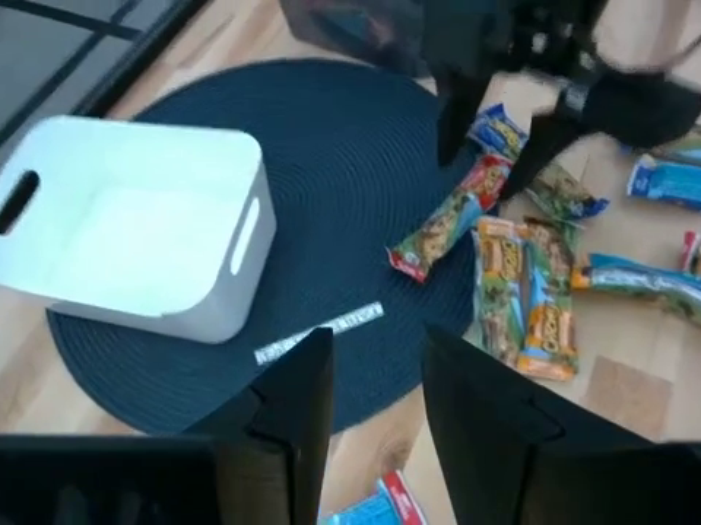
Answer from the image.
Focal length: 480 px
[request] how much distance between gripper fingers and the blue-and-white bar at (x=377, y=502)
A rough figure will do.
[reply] roughly 206 millimetres
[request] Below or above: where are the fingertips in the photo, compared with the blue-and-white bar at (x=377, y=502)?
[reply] above
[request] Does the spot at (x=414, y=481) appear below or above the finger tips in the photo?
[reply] below
